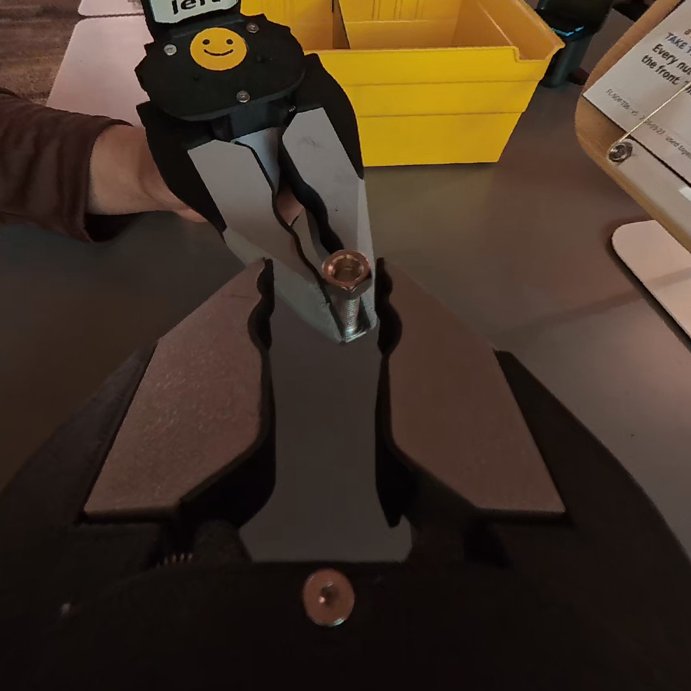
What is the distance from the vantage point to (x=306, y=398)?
0.250 m

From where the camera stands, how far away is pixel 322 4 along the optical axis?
1.334ft

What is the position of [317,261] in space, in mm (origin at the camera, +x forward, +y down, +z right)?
(304, -63, -21)

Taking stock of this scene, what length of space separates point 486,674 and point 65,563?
5.2 cm

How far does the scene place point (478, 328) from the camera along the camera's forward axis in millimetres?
283

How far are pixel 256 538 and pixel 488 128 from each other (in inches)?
13.39

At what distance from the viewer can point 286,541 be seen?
21.1 cm

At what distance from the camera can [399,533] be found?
0.216 metres

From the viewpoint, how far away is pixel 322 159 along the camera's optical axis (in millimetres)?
179

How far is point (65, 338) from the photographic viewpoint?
26.1 centimetres

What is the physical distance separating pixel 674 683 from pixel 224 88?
214 mm

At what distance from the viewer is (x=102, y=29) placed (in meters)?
0.497

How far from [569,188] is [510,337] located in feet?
0.588

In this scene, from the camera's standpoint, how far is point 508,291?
0.989 feet

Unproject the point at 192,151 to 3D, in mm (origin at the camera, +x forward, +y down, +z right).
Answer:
(172, -84, -66)

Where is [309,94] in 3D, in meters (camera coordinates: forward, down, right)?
(0.185, -0.116, -0.017)
